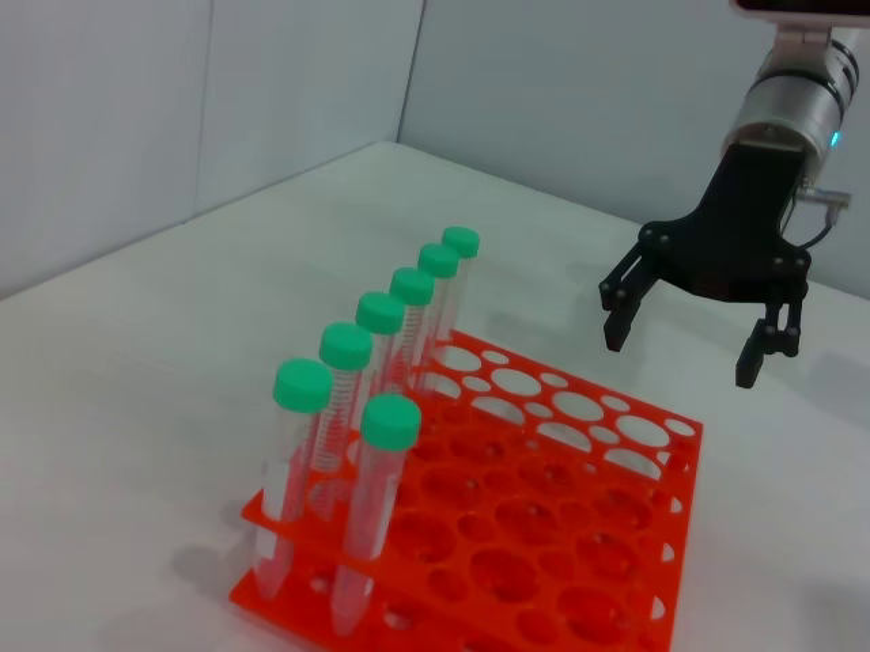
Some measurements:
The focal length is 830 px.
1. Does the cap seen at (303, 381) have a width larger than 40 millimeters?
No
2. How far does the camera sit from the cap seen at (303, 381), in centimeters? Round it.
30 centimeters
